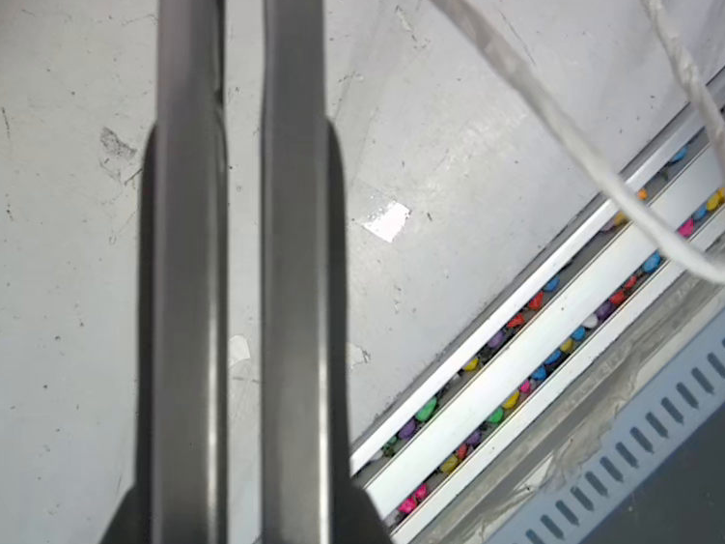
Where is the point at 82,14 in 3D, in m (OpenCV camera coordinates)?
(-0.127, -0.108, 0.264)

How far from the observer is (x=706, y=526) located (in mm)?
430

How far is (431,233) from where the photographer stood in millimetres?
338

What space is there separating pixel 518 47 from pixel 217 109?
277 mm

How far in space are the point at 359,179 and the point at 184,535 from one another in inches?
10.09

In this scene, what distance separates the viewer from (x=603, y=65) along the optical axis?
1.100 feet

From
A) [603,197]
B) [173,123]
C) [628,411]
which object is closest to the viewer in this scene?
[173,123]

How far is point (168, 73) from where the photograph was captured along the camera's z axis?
0.07 m

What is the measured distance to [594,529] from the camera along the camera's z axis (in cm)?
41.4

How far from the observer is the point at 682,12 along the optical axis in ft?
1.10

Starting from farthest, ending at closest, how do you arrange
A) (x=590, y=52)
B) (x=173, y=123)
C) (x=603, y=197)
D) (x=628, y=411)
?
(x=628, y=411)
(x=603, y=197)
(x=590, y=52)
(x=173, y=123)

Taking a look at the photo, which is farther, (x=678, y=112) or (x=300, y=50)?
(x=678, y=112)

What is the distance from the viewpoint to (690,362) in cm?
39.8

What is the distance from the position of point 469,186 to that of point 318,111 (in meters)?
0.27

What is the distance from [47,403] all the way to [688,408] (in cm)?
34.0

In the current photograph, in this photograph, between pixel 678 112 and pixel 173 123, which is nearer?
pixel 173 123

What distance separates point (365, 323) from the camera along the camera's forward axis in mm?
343

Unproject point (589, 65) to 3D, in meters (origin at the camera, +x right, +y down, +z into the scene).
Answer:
(0.109, -0.098, 0.333)

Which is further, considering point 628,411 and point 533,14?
point 628,411

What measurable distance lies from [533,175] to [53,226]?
0.776ft

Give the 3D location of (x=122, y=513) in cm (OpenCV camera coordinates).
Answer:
(-3.2, 2.9, 8.7)

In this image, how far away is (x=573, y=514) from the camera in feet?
1.34

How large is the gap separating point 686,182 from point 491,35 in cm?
13.2
